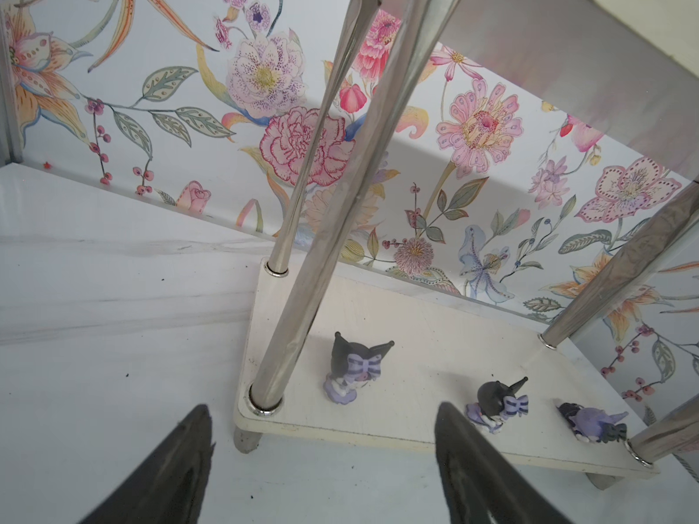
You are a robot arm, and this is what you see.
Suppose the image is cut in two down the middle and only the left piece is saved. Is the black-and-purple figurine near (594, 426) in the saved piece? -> no
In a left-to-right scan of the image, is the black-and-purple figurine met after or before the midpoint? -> after
